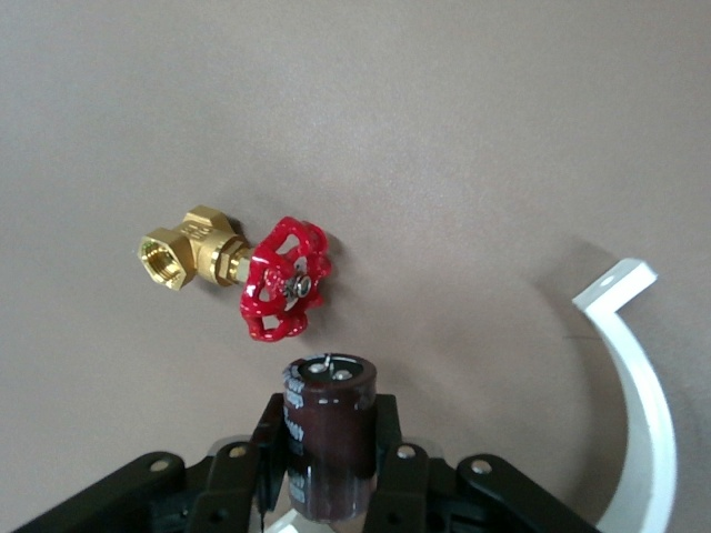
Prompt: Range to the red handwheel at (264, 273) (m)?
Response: About 0.156 m.

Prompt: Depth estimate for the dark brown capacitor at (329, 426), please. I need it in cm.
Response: Roughly 12.4 cm.

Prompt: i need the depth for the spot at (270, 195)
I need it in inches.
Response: That's 7.9 in.

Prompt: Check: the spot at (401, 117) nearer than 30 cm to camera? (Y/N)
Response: Y

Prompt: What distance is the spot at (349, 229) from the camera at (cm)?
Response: Approximately 19.3 cm.

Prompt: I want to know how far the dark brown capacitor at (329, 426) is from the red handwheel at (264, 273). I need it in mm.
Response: Estimated: 60 mm.

